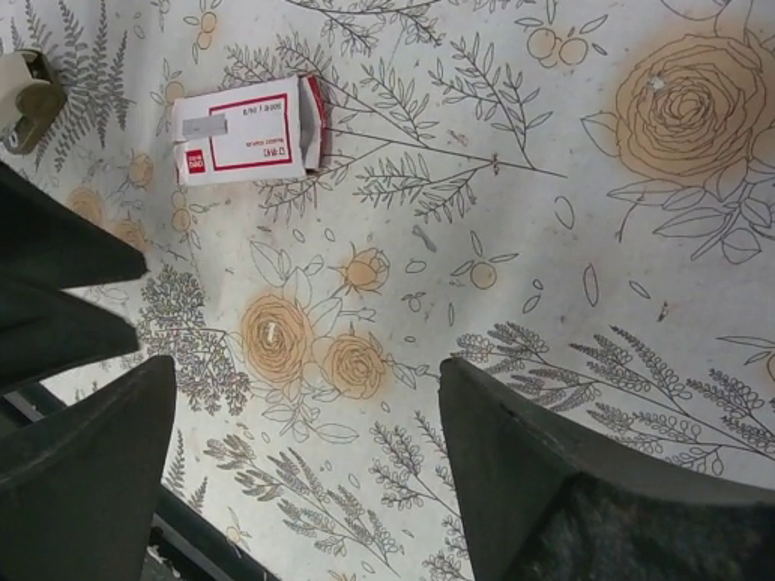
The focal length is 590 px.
What distance separates the box at (259, 132) from the camera (cm)? A rough figure will do. Answer: ~24 centimetres.
From this photo, how wide is the box at (259, 132) (cm)? A rough figure will do. Answer: ~4 centimetres.
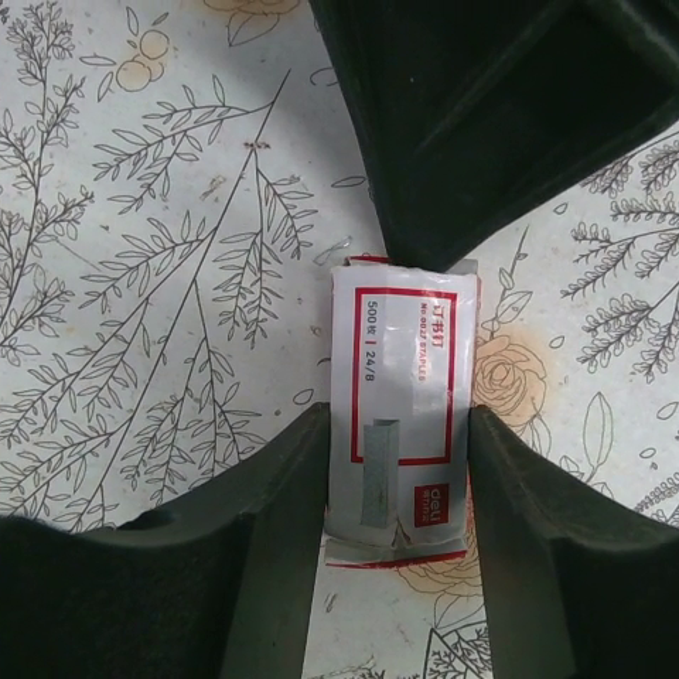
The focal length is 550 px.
What distance separates the white-and-red box from the camera (cm)? A rough figure will do. Answer: ~13 centimetres.
From this photo, how wide is the white-and-red box (cm)? A rough figure will do. Answer: ~3 centimetres.
